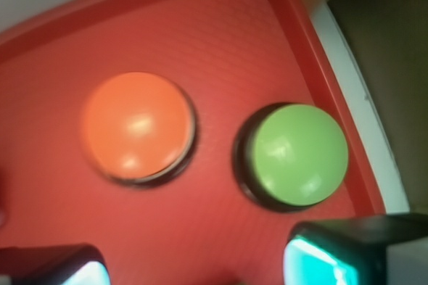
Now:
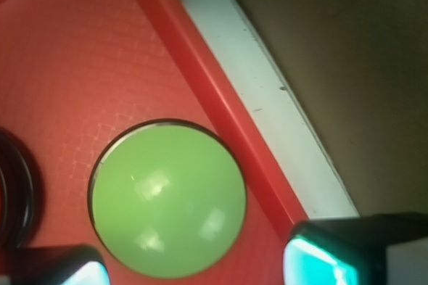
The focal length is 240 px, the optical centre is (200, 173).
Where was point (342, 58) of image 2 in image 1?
[415, 84]
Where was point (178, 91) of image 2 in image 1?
[297, 88]
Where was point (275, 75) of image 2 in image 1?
[362, 88]
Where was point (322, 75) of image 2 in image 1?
[399, 93]
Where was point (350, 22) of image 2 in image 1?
[424, 63]
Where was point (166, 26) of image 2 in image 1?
[299, 43]
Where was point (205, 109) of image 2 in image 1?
[315, 103]
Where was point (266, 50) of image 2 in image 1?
[358, 70]
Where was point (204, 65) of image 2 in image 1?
[324, 73]
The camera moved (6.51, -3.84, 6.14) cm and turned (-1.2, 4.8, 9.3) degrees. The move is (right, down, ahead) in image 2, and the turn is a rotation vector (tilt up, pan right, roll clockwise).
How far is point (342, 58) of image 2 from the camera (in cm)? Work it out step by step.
In image 1: (415, 84)
Lens distortion: too large to triangulate
Depth ~ 11.2 cm
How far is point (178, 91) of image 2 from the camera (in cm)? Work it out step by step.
In image 1: (297, 88)
Lens distortion: small
Without the rotation = (297, 88) rotated by (1.2, -4.8, -9.3) degrees = (260, 72)
Disparity in x = 260 - 178 = 82 px
Pixels from centre = 260 - 200 = 60 px
Depth = (focal length * move right - pixels from centre * move ahead) / disparity = (240 * 6.51 - 60 * 6.14) / 82 = (1562.4 - 368.4) / 82 = 1194 / 82 = 14.6 cm
